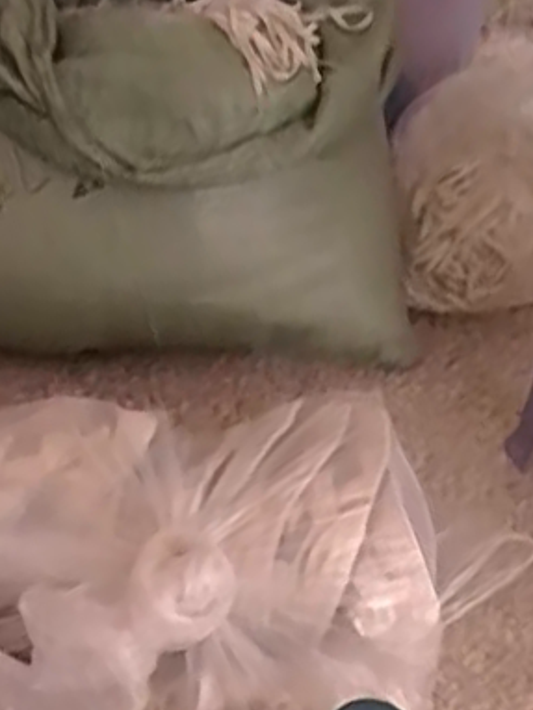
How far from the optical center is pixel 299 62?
1231 millimetres

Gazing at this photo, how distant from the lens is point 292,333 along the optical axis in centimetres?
132.9

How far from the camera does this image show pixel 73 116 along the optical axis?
1.147 metres

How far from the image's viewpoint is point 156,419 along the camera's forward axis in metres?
0.935

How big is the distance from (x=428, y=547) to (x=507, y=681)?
0.186m

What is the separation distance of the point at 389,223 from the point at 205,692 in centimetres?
68.9

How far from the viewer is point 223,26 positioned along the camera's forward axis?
1178 mm

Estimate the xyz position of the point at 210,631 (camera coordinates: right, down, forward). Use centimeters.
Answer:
(-4.1, 20.2, 80.7)

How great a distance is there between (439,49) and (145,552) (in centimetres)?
93.3

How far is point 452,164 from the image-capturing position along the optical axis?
1.423m

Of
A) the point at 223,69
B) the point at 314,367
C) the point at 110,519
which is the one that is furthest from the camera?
the point at 314,367

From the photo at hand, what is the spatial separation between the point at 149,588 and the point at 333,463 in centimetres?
19.3

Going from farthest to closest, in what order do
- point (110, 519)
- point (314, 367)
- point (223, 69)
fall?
point (314, 367)
point (223, 69)
point (110, 519)

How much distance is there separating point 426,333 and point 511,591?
394mm

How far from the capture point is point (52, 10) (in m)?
1.216

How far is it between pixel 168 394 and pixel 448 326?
36.1cm

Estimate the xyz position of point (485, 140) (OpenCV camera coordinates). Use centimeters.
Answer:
(27.6, -26.9, 142.6)

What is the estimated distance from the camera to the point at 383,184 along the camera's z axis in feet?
4.324

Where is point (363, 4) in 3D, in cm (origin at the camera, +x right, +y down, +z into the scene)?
(10.9, -39.5, 129.5)

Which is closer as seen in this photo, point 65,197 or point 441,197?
point 65,197

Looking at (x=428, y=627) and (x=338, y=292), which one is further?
(x=338, y=292)

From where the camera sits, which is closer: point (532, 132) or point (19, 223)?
point (19, 223)

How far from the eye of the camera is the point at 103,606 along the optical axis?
80.0 cm
